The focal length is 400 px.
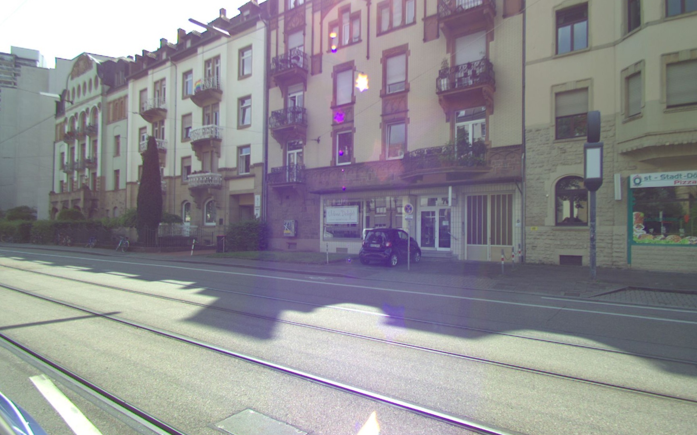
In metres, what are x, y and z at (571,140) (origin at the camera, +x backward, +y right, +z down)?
(-16.47, 9.04, -3.03)

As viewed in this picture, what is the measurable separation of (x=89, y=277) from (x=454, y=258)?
579 inches

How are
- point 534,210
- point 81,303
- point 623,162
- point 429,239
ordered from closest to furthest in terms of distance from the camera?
point 81,303 < point 623,162 < point 534,210 < point 429,239

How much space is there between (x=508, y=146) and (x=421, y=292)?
9.96m

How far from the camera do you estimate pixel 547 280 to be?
13082 mm

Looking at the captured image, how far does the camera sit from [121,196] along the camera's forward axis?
3969 cm

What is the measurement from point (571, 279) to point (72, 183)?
5276 cm

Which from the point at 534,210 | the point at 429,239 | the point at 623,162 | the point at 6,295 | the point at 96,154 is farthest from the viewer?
the point at 96,154

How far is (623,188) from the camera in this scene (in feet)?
50.3

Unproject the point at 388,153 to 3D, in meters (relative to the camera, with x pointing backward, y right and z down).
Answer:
(-21.98, 2.13, -3.37)

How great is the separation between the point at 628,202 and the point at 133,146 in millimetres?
39444

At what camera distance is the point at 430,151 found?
19290mm

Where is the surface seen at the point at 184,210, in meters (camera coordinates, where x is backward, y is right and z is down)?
(-33.71, -13.82, -0.58)

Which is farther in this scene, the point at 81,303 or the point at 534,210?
the point at 534,210

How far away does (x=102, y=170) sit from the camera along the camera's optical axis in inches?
1646

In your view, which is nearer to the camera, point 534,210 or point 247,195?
point 534,210

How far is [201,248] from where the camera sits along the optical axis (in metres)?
27.7

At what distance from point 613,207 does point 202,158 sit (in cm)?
2700

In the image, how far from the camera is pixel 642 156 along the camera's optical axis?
586 inches

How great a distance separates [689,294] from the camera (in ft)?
35.5

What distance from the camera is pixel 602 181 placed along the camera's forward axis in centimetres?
1196

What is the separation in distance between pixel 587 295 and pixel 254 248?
63.1 ft

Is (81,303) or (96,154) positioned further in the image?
(96,154)
